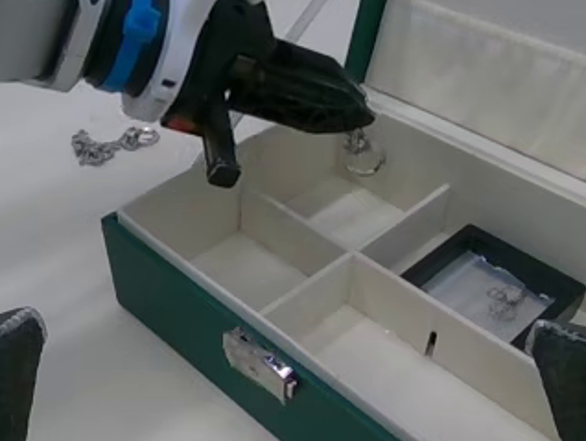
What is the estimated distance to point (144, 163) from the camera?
0.47m

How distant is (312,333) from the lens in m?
0.34

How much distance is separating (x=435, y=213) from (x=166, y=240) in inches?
5.60

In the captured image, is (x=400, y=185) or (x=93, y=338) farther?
(x=400, y=185)

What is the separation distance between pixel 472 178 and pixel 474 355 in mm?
102

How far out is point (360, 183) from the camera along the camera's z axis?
439 millimetres

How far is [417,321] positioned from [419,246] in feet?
0.22

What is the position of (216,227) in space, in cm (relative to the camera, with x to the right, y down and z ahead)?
(-4.2, 0.5, 39.0)

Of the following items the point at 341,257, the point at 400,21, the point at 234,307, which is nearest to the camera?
the point at 234,307

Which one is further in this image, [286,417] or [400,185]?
[400,185]

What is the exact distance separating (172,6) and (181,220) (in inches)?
4.66

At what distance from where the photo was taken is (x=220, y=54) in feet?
0.96

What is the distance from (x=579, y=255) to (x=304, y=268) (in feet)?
0.43

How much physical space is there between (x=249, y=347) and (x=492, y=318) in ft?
0.43

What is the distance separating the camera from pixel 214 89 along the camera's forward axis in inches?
11.92

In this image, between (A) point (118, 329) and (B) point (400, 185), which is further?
(B) point (400, 185)

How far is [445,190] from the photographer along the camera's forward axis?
0.38m

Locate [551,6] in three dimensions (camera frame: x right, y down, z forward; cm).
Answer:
(12.0, -9.9, 35.4)

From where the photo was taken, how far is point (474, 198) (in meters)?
0.38

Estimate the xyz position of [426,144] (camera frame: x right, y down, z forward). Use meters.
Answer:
(0.070, -0.039, 0.391)

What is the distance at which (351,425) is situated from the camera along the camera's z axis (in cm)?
25.4

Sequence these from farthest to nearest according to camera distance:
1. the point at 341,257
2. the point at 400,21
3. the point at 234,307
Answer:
the point at 400,21, the point at 341,257, the point at 234,307

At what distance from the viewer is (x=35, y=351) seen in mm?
97
